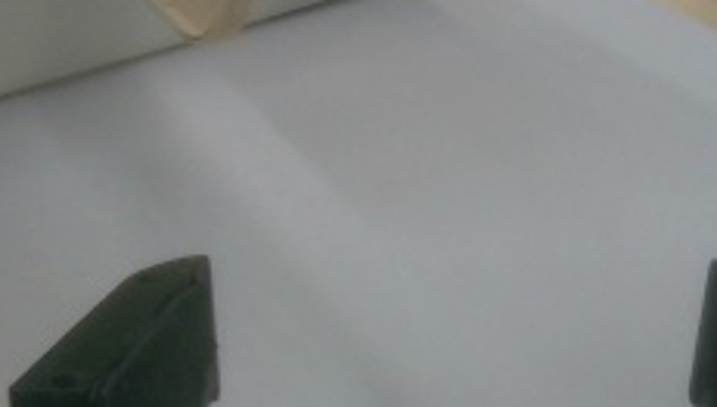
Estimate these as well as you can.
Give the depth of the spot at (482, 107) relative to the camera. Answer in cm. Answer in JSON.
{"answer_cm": 32.7}
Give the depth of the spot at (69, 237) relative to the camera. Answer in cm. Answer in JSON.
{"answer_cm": 26.5}
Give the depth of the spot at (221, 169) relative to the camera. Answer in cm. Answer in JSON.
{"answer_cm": 29.5}
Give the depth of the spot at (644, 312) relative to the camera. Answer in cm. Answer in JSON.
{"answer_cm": 23.3}
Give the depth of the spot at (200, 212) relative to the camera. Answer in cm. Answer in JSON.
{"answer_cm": 27.5}
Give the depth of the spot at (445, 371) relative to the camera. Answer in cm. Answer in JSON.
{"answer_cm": 21.7}
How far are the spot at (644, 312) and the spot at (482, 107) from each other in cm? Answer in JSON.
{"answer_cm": 13.3}
